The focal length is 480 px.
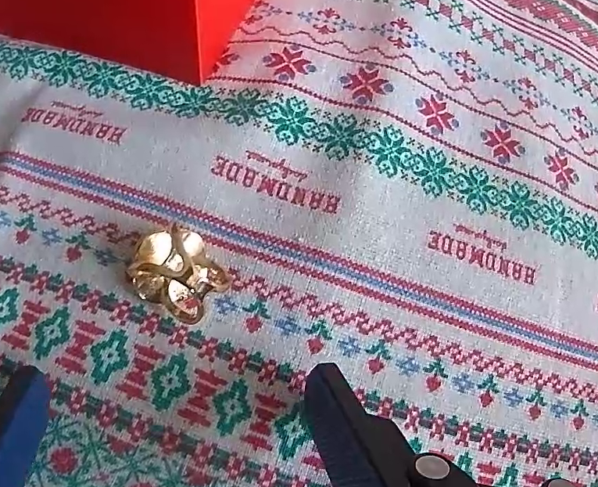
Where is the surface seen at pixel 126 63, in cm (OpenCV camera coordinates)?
(-6.1, -6.7, 16.1)

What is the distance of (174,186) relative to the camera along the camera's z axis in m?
0.143

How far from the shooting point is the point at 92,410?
0.111 m

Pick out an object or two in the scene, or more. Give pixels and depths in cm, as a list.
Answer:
- larger gold brooch (176, 272): 13.0 cm

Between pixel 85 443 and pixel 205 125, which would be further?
pixel 205 125

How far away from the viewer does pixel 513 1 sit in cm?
20.5

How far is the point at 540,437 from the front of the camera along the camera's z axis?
132mm

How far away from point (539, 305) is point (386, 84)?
0.092 metres

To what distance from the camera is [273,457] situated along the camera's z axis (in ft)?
0.385

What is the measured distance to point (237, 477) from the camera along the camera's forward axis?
0.112m

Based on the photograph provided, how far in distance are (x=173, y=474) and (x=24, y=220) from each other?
90mm

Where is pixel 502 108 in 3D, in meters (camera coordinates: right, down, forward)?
(0.084, -0.052, 0.176)

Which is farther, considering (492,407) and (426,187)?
(426,187)

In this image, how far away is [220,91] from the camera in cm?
16.2

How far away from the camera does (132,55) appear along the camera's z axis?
156 mm

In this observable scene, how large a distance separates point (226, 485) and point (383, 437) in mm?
47

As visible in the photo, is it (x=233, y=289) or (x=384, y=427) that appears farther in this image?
(x=233, y=289)

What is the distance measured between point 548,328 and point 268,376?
0.310ft
